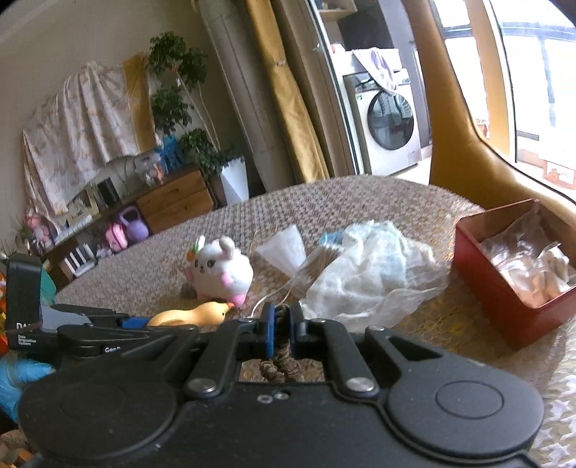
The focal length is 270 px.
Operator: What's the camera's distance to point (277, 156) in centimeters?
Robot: roughly 183 cm
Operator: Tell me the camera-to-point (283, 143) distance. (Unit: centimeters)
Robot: roughly 178 cm
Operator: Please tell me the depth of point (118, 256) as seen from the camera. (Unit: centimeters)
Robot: roughly 77 cm
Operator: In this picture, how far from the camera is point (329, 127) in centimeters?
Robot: roughly 161 cm
